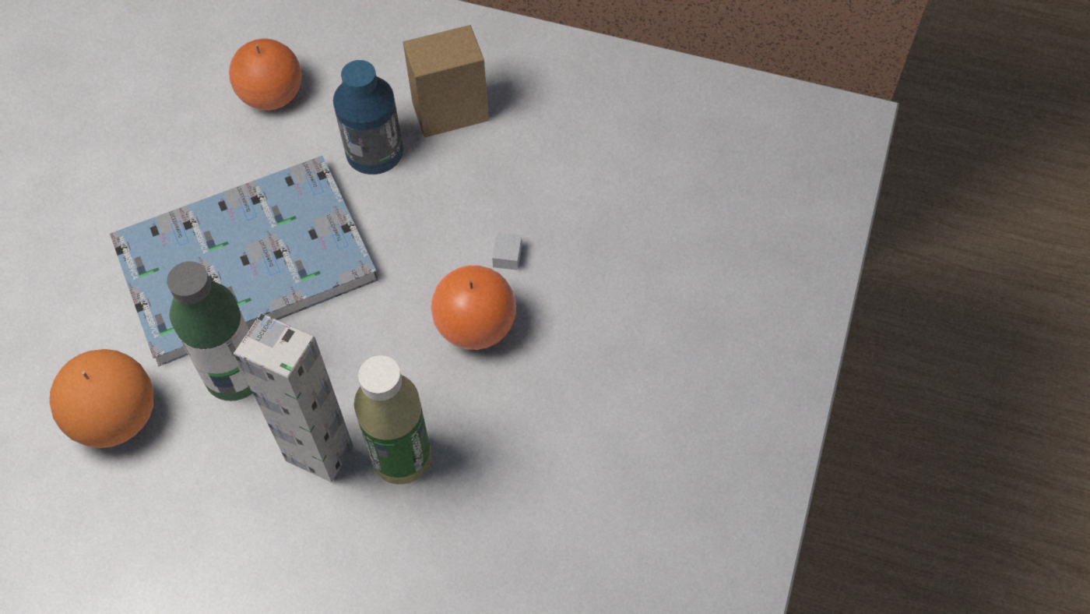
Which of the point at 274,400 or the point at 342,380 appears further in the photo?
the point at 342,380

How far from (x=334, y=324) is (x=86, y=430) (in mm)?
223

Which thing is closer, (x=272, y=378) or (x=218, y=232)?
(x=272, y=378)

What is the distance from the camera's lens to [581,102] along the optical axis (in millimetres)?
1223

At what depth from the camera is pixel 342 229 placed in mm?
1134

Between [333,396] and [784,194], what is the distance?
468mm

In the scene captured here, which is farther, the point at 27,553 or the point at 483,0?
the point at 483,0

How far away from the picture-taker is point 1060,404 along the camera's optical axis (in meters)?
1.74

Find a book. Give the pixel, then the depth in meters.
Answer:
[248, 250], 1.123 meters

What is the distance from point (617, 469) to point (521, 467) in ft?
0.26

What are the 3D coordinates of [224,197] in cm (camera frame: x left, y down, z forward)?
(29.1, -10.0, 115.1)

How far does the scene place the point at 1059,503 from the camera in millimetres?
1666

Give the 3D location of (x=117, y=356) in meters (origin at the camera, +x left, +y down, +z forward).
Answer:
(0.345, 0.040, 1.020)

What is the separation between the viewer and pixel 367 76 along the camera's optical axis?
1.10 m

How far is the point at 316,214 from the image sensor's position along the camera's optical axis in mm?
1142

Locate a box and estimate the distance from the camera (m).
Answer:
(447, 80), 1.143 m

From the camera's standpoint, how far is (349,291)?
3.678ft

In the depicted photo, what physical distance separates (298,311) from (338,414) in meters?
0.16

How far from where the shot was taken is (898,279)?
1.83 meters
